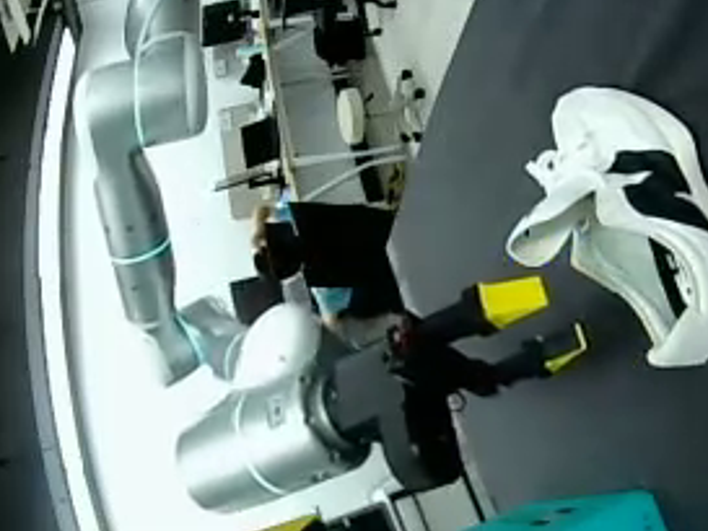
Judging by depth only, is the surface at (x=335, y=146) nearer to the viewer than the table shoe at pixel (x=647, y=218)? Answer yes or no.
No
